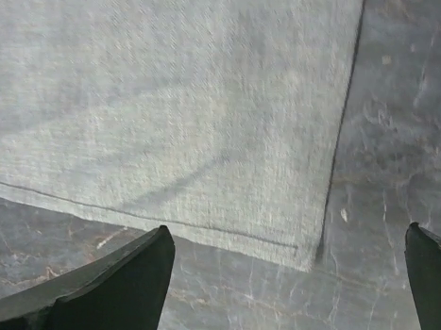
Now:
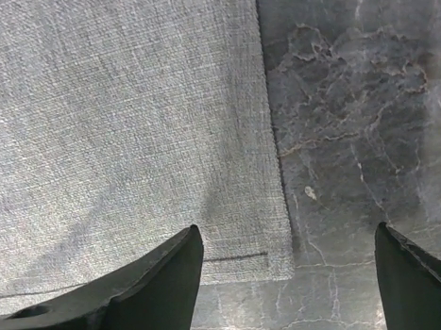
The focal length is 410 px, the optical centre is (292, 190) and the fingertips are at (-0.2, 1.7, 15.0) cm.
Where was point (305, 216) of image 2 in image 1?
[335, 231]
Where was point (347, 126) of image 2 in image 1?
[385, 177]
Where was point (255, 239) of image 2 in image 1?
[293, 234]
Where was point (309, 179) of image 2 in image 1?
[346, 204]
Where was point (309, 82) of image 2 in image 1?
[368, 137]
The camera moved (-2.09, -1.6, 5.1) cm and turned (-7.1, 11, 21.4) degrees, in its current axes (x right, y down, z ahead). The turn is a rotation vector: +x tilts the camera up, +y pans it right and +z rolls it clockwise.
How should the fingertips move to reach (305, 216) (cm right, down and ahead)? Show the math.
Same point in image 1: (335, 231)
Lens distortion: small
Corrected for the turn = (335, 231) rotated by (7.1, -11, -21.4) degrees = (260, 177)
Disparity in x = 260 - 305 = -45 px
Pixels from centre = 260 - 292 = -32 px
Depth = (focal length * move right - pixels from centre * move ahead) / disparity = (410 * (-2.09) - (-32) * 5.1) / (-45) = (-856.9 - (-163.2)) / (-45) = -693.7 / (-45) = 15.4 cm
Right of the camera = (x - centre x) * depth / focal length = (305 - 292) * 15.4 / 410 = 0.5 cm
Down from the camera = (y - centre y) * depth / focal length = (216 - 190) * 15.4 / 410 = 1.0 cm
Offset = (right, down, depth) - fingertips = (0.5, 1.0, 15.4) - (-0.2, 1.7, 15.0) = (0.7, -0.7, 0.4) cm
Is that point where the fingertips would close? maybe
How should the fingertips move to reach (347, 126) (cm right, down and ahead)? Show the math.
Same point in image 1: (385, 177)
Lens distortion: small
Corrected for the turn = (385, 177) rotated by (7.1, -11, -21.4) degrees = (287, 109)
Disparity in x = 287 - 347 = -60 px
Pixels from centre = 287 - 292 = -5 px
Depth = (focal length * move right - pixels from centre * move ahead) / disparity = (410 * (-2.09) - (-5) * 5.1) / (-60) = (-856.9 - (-25.5)) / (-60) = -831.4 / (-60) = 13.9 cm
Right of the camera = (x - centre x) * depth / focal length = (347 - 292) * 13.9 / 410 = 1.9 cm
Down from the camera = (y - centre y) * depth / focal length = (126 - 190) * 13.9 / 410 = -2.2 cm
Offset = (right, down, depth) - fingertips = (1.9, -2.2, 13.9) - (-0.2, 1.7, 15.0) = (2.1, -3.9, -1.1) cm
Is that point where the fingertips would close? no
